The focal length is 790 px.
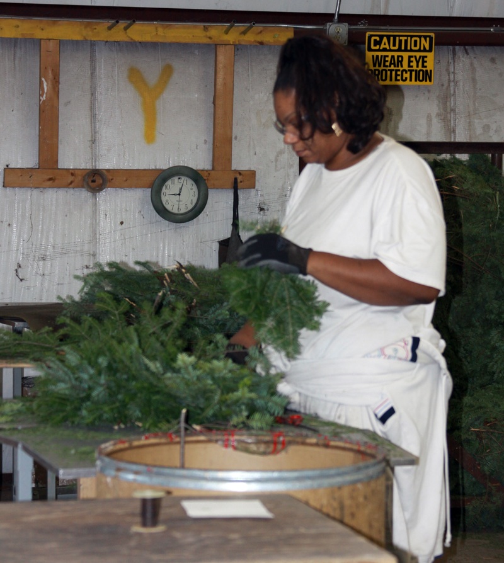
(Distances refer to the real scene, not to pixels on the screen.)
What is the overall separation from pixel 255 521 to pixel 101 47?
5.57m

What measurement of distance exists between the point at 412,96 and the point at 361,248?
4754mm

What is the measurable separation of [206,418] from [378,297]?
0.53 m

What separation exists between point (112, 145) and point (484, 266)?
301 cm

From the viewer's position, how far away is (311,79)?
2088 millimetres

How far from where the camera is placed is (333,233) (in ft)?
7.09

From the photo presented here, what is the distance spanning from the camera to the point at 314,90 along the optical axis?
2.08 meters

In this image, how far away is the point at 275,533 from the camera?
3.87ft

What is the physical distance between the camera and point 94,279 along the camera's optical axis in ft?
12.0

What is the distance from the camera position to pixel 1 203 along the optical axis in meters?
6.07

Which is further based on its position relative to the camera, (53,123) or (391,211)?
(53,123)

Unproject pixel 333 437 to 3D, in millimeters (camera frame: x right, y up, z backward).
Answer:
(185, -355, -1791)

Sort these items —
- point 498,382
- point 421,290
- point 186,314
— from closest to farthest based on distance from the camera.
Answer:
point 421,290, point 186,314, point 498,382

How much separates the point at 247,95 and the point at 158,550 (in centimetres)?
563

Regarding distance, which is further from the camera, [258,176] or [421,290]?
[258,176]

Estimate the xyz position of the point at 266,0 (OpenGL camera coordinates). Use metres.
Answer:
(0.11, 2.21, -6.19)

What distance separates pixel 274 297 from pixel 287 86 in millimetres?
568

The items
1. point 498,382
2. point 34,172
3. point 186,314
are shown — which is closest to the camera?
point 186,314

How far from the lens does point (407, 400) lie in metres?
2.12

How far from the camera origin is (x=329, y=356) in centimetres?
216

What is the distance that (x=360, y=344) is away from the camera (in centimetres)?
210

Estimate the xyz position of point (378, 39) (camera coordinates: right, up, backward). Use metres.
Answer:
(0.96, 1.84, -5.98)
